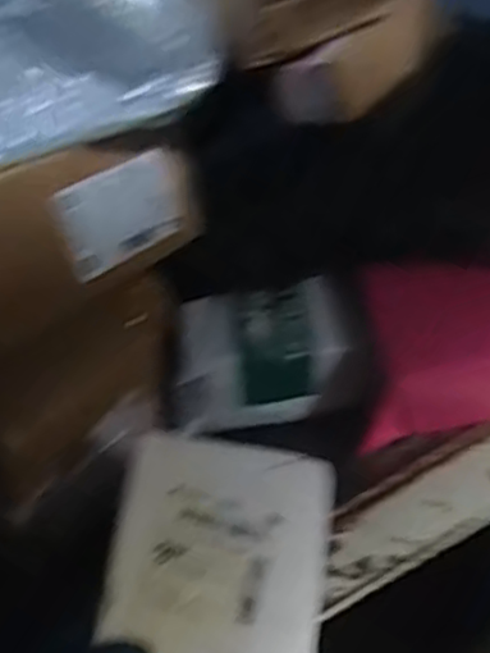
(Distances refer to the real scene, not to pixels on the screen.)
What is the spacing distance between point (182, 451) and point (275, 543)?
8.6 cm

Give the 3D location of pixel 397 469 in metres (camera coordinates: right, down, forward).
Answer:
(0.125, 0.118, 0.668)

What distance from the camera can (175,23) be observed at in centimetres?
62.6

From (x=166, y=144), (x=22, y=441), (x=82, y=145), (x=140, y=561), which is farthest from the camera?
(x=166, y=144)

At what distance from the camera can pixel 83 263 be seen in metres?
0.641

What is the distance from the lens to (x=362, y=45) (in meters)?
0.674

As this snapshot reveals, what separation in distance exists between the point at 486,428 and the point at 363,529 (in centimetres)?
14.4

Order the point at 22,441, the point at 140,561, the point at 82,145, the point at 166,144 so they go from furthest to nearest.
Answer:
the point at 166,144 > the point at 82,145 > the point at 22,441 > the point at 140,561

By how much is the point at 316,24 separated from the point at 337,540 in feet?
1.336

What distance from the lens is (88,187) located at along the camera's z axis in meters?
0.638

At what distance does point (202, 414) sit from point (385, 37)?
13.86 inches

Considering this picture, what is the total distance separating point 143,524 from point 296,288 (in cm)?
31.6

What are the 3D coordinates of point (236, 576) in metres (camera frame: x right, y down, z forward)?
(-0.006, 0.155, 0.490)

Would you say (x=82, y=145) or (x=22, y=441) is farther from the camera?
(x=82, y=145)

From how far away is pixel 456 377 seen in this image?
67.2 centimetres

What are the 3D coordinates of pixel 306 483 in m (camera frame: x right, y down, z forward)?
(0.040, 0.104, 0.531)

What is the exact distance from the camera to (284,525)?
51.1cm

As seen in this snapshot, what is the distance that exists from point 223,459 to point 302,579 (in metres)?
0.094

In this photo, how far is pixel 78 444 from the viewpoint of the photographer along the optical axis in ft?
2.041

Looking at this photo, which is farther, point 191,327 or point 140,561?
point 191,327

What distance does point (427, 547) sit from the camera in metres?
0.620

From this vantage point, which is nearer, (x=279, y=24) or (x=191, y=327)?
(x=279, y=24)

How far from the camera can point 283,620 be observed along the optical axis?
0.481 metres
